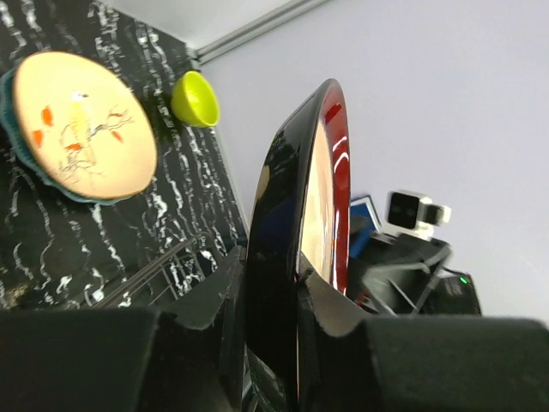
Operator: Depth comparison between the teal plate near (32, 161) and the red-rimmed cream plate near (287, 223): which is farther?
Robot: The teal plate
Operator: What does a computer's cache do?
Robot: It keeps frequently used data close at hand so it can be reached faster.
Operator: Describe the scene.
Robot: A dark gripper holds a piece of tableware edge-on over a black surface with white veins. More tableware sits on the surface beside a pale wall. Some blurry dark equipment is in the background on the right.
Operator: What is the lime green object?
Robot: It looks like a small cup.
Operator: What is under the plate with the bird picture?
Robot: A teal plate is under it.
